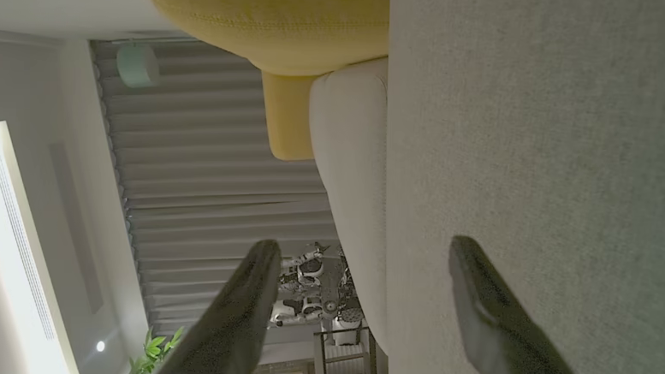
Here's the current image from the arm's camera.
Query: How far into the scene is pixel [198, 50], counting from the camera? Give it in centimetres.
Result: I'd say 371 centimetres.
Query: How far into the scene is pixel [210, 58], counting from the camera? Give it in centimetres.
Result: Roughly 373 centimetres.
Query: I'm trying to figure out if pixel [113, 97] or pixel [525, 43] is closer to the camera. Which?
Result: Pixel [525, 43] is the nearer one.
Query: How much distance separates the camera from pixel [316, 222]? Give it in centimetres.
Result: Maybe 414 centimetres.
